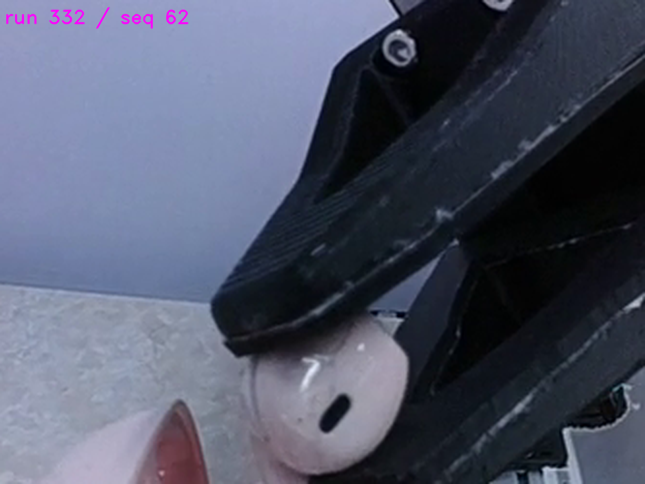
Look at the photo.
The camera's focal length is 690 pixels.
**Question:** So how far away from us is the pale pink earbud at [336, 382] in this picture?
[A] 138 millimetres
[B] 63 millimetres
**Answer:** B

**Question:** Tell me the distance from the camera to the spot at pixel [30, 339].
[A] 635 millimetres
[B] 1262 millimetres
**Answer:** A

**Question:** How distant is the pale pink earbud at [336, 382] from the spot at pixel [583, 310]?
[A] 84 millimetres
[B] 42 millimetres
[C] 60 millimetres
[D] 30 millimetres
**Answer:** D

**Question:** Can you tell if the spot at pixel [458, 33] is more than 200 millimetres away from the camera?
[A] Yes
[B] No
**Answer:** B

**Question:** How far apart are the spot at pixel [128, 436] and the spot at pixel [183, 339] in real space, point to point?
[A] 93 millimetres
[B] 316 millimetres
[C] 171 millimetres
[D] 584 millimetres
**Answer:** D

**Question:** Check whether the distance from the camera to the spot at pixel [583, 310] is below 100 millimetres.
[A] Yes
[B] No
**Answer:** A

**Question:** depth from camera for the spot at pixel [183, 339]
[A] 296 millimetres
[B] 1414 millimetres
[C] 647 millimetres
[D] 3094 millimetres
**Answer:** C

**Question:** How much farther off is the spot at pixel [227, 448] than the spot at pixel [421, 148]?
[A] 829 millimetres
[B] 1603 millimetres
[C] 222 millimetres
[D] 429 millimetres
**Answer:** D

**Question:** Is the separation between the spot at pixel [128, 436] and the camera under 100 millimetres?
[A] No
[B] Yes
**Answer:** B

